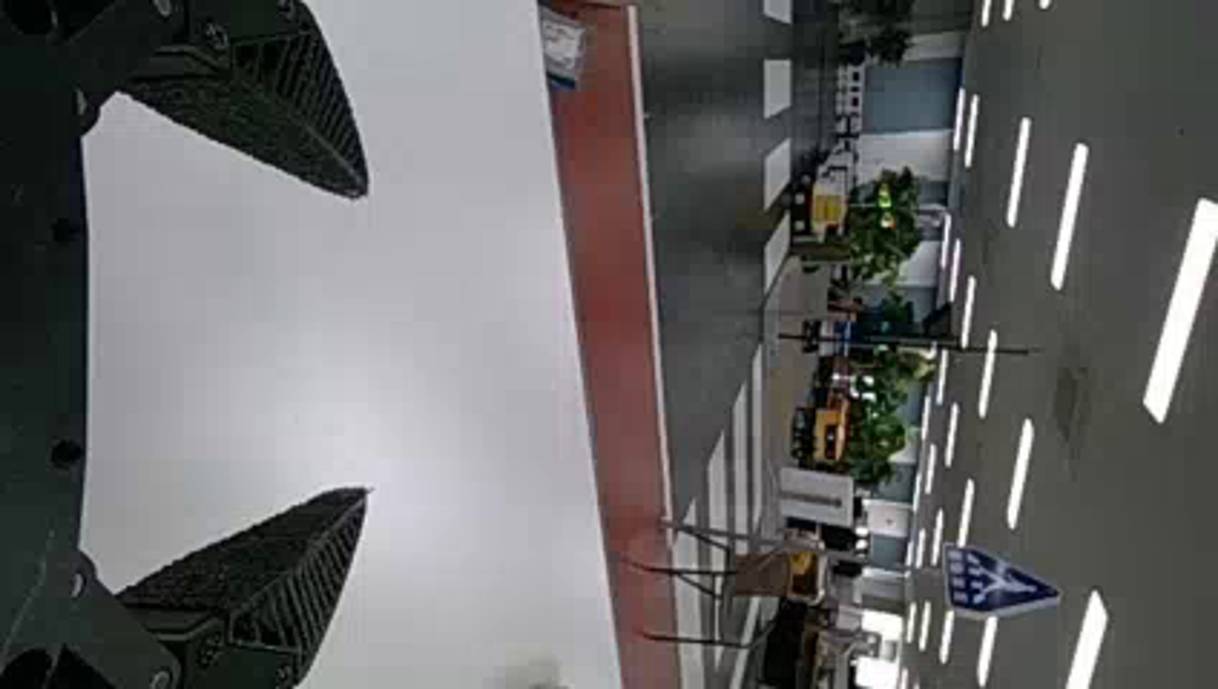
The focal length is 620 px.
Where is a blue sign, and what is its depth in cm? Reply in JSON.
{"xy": [1003, 581], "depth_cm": 311.8}
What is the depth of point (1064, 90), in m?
5.829
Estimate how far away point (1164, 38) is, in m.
3.902
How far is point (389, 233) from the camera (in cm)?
43.0
